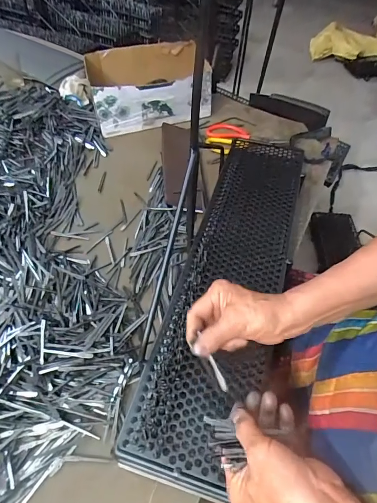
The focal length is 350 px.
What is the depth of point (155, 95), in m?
0.803
